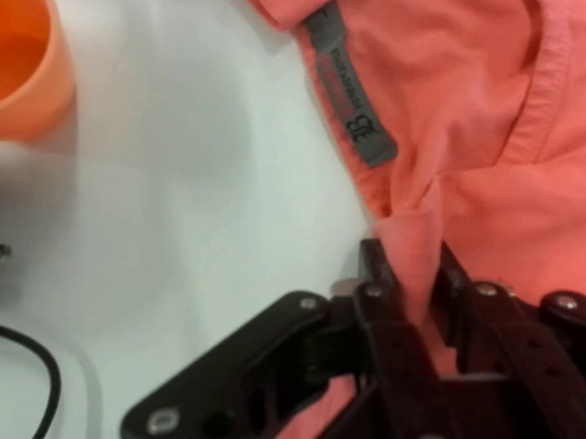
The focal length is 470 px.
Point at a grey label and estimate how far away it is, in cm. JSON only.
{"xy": [375, 146], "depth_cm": 17.4}
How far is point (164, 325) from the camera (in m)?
0.18
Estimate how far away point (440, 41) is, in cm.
17.2
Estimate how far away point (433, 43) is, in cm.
17.2
